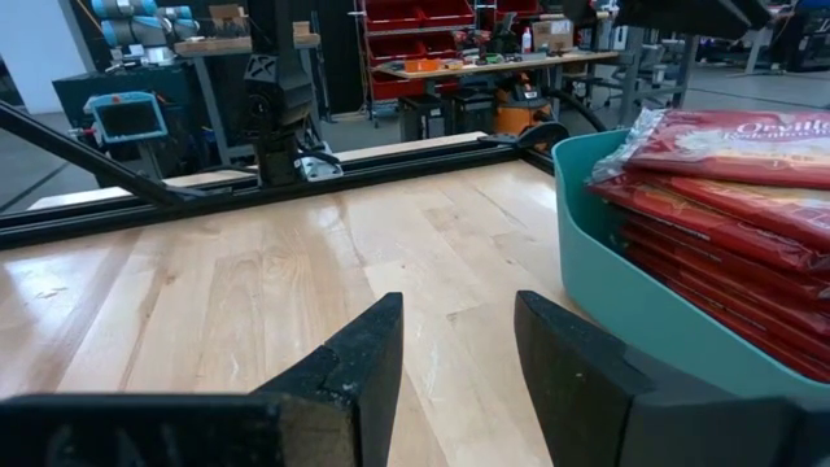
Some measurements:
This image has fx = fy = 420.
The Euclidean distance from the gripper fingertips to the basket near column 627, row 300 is 7.7 inches.
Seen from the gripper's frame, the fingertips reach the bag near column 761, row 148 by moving 8.4 inches right, 0.5 inches up and 7.0 inches forward.
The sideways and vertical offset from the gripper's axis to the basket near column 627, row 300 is 4.7 inches right and 2.9 inches down.
